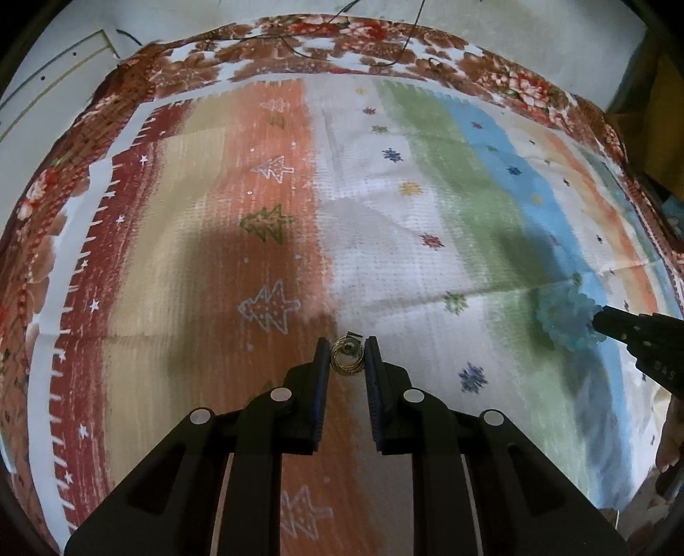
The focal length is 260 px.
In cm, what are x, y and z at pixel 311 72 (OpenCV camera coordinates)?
(-6.2, -37.7, 35.9)

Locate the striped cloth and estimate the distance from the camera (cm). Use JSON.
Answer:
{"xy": [265, 179], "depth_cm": 22.2}

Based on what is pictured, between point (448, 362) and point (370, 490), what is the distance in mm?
101

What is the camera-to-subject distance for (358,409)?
5.79 inches

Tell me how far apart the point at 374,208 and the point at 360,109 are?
194mm

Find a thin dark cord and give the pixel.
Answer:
(290, 48)

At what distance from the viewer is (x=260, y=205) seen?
0.207 m

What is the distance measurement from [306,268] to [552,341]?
0.230m

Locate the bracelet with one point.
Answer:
[564,314]

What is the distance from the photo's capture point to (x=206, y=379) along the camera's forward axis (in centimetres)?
14.2

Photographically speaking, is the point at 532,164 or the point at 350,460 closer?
the point at 350,460

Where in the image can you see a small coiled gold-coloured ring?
(347, 356)

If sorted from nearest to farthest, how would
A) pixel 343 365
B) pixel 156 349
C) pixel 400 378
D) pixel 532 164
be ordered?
pixel 400 378 → pixel 343 365 → pixel 156 349 → pixel 532 164

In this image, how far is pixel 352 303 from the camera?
0.588 feet

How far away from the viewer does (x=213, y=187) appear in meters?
0.212

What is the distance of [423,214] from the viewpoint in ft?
0.744

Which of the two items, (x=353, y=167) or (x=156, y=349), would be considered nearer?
(x=156, y=349)

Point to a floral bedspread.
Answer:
(384,43)

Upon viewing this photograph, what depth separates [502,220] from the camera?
0.243 m

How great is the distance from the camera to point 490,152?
1.015 ft

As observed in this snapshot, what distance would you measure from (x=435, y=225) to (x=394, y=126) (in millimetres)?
168

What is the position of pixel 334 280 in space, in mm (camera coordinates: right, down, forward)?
(-8, -2, 185)
